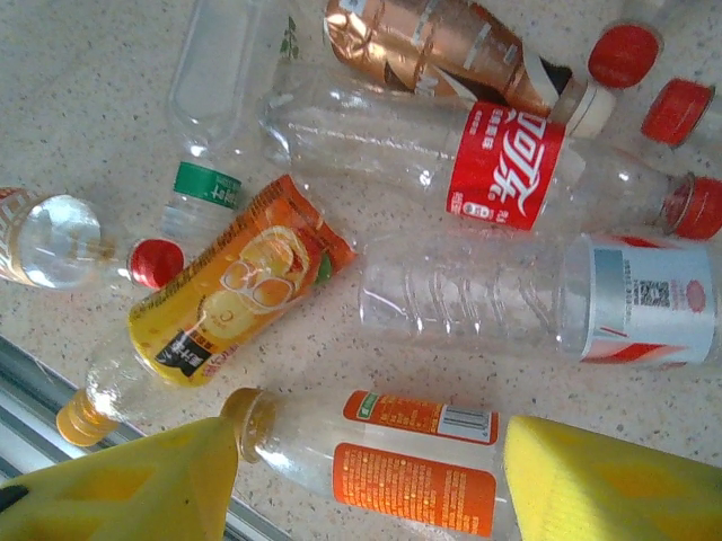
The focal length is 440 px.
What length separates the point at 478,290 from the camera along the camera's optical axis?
205mm

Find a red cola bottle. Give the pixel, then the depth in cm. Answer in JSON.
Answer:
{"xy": [496, 163], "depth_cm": 21.1}

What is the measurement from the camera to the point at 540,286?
0.201 m

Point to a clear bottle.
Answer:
[508, 299]

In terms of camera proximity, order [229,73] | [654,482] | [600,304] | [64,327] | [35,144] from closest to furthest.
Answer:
[654,482] → [600,304] → [229,73] → [64,327] → [35,144]

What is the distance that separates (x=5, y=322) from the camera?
0.328 meters

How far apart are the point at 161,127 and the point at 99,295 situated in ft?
0.426

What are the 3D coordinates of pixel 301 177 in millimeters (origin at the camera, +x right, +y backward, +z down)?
(-40, -292, -64)

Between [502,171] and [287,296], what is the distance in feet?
0.417

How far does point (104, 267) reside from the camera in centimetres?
31.7

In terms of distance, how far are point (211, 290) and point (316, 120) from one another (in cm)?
11.2

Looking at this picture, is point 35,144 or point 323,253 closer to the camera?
point 323,253

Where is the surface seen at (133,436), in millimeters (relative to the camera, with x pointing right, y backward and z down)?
(-156, -298, 110)

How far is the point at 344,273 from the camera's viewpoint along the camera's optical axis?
28.0cm

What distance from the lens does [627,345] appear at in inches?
7.47

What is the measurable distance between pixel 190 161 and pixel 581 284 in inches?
9.68

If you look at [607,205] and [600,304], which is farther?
[607,205]

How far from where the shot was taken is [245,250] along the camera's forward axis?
23.0 centimetres

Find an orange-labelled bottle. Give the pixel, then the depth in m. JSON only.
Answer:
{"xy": [417, 468], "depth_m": 0.200}

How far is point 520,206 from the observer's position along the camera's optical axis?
21.7cm
